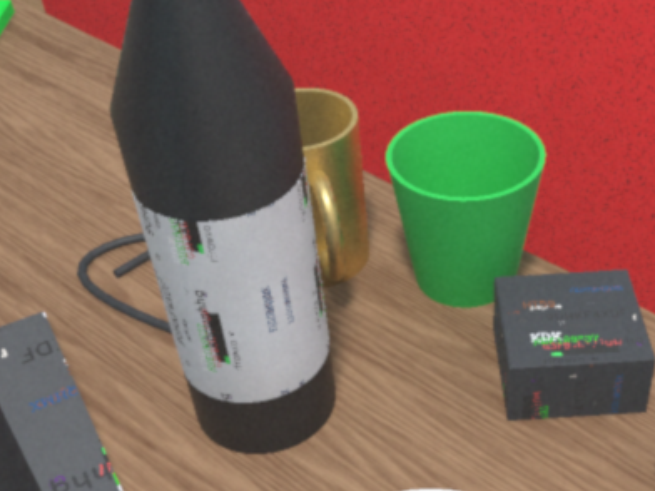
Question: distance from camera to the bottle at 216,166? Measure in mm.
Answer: Depth: 396 mm.

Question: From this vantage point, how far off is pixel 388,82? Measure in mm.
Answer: I'd say 1162 mm.

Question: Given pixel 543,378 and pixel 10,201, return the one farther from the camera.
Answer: I'd go with pixel 10,201.

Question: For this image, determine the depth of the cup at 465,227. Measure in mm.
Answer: It's roughly 527 mm from the lens.

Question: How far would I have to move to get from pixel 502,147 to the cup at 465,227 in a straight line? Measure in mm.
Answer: The distance is about 76 mm.

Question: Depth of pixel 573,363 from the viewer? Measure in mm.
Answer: About 477 mm from the camera.

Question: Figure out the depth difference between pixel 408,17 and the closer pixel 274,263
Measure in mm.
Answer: 650 mm more distance.

